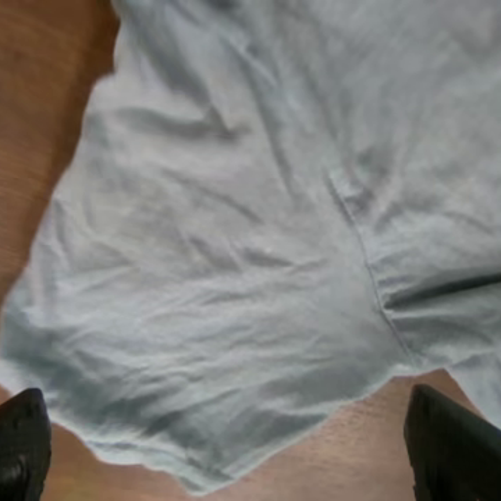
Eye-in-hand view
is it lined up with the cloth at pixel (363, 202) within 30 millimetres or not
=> no
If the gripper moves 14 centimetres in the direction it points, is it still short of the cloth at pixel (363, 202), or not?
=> no
